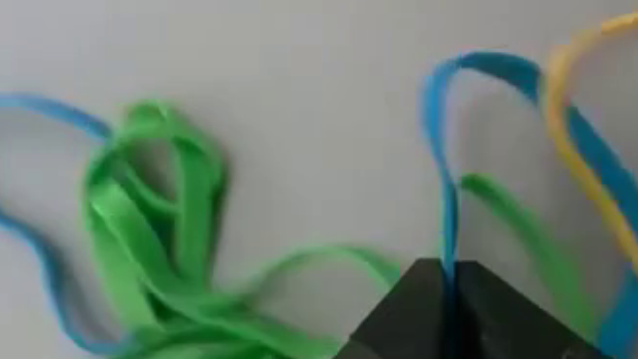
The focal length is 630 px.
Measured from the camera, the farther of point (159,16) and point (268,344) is point (159,16).
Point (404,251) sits one hundred twenty-nine millimetres from the camera.
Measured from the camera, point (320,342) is one hundred twenty-eight millimetres away.
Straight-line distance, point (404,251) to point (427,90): thirty-five millimetres.
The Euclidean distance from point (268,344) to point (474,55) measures seventy-five millimetres.
